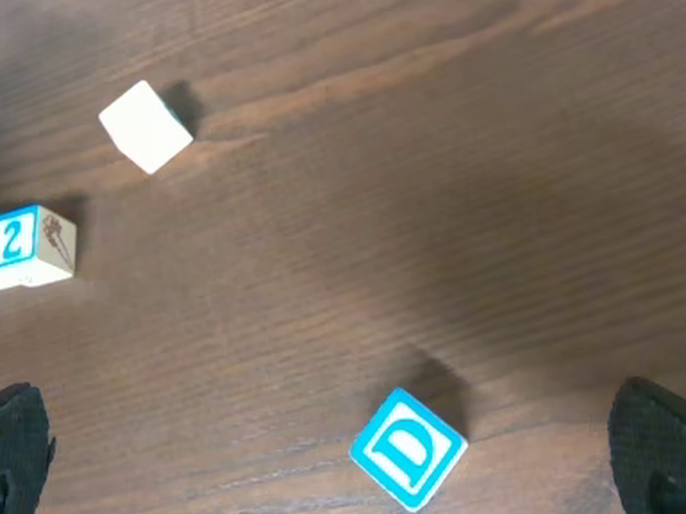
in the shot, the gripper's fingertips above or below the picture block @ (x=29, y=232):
Below
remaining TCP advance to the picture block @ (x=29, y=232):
17.8 cm
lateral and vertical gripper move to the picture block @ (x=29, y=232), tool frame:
Left: 14.2 cm and down: 5.3 cm
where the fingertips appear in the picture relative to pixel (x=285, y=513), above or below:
Above
